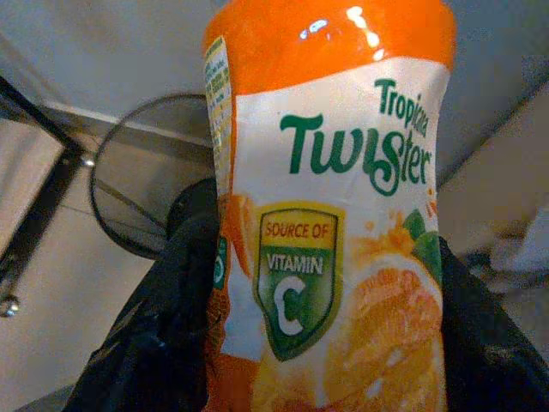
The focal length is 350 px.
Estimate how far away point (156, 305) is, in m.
0.062
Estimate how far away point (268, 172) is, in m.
0.061
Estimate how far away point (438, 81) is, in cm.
6.6
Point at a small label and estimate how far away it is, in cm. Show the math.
Position in the image: (298, 275)
Endpoints: (293, 357), (301, 203)
Span in pixels = √((301 − 293)² + (357 − 203)²) = 154 px
True span ≈ 2.6 cm
Depth = focal length × true span / span in pixels = 350 × 2.6 / 154 = 5.9 cm
